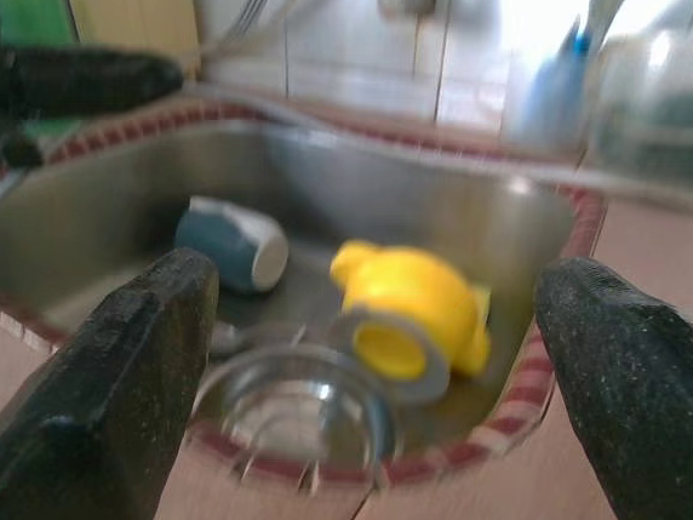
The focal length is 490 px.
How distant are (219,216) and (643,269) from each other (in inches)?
14.09

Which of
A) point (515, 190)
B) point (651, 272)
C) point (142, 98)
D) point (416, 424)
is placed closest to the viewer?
point (142, 98)

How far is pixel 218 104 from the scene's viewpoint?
530 millimetres

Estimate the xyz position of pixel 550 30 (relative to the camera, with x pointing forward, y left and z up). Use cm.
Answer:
(41.4, -17.4, 19.6)

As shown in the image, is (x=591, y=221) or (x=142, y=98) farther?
(x=591, y=221)

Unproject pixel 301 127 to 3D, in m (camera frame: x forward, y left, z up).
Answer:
(0.484, 0.046, 0.132)

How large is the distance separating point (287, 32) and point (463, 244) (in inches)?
12.43

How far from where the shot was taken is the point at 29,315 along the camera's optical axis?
0.213 m

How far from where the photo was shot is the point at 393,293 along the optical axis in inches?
13.85

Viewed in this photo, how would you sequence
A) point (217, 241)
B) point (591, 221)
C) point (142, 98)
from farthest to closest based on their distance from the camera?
point (217, 241) > point (591, 221) > point (142, 98)

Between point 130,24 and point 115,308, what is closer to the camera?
point 115,308

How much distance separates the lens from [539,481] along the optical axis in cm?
15.0

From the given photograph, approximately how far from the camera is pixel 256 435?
1.097ft

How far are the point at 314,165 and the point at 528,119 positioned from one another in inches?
8.10

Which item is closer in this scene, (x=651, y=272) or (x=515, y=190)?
(x=651, y=272)

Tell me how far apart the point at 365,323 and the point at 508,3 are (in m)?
0.305

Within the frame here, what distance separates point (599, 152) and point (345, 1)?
0.302 m

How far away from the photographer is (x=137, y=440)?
0.064 metres

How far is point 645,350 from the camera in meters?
0.067

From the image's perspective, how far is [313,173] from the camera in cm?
49.7

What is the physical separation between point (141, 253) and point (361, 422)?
29.6cm

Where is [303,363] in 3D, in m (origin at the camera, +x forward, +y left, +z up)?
(0.379, 0.033, -0.080)

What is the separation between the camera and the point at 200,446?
0.516 ft
